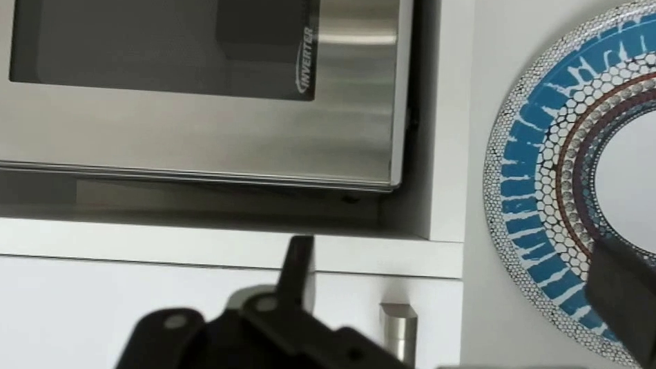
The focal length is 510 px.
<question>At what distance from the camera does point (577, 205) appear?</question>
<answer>Maybe 60.1 centimeters.</answer>
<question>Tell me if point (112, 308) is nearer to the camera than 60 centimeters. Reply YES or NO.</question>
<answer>YES</answer>
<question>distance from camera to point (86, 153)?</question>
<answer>Maybe 28.2 centimeters.</answer>
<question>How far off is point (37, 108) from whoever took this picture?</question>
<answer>28.3 centimeters, roughly.</answer>
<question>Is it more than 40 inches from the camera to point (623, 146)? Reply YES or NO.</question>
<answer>NO</answer>
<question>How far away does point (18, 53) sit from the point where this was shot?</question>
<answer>It's roughly 28.8 centimeters from the lens.</answer>
